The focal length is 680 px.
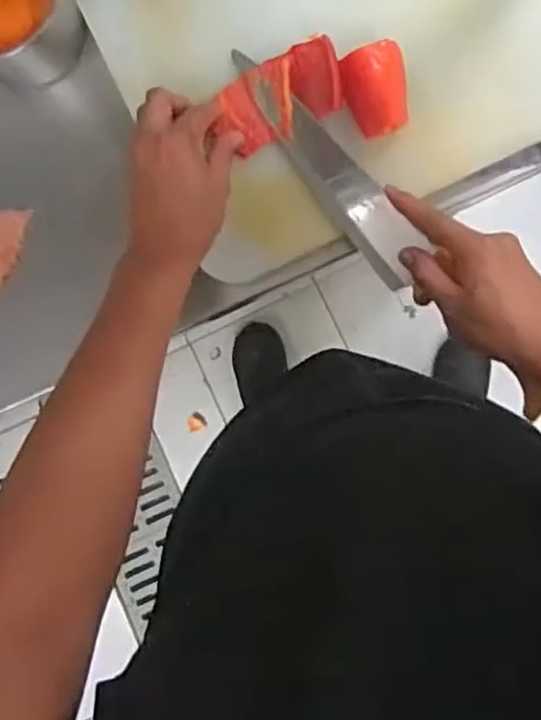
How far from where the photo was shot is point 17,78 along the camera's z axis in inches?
22.57

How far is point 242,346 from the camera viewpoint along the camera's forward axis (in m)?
1.408

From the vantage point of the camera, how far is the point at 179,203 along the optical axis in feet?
1.540

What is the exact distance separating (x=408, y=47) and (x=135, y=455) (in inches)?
15.26

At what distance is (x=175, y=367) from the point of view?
145.0 centimetres

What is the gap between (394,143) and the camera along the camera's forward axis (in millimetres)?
536

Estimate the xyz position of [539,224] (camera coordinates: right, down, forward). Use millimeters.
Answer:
(583, -300, 1439)

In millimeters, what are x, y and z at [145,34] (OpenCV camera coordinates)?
(-109, -284, 549)

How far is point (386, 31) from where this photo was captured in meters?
0.533

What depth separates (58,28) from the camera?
562mm

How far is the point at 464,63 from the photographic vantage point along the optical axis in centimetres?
52.7

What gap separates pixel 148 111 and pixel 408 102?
8.34 inches

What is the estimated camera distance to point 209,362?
1468 mm

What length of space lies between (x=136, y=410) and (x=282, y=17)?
0.352 meters

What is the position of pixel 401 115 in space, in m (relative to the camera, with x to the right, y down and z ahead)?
(0.107, -0.201, 0.526)

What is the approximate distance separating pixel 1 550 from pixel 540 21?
0.551m

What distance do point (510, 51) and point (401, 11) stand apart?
96 mm
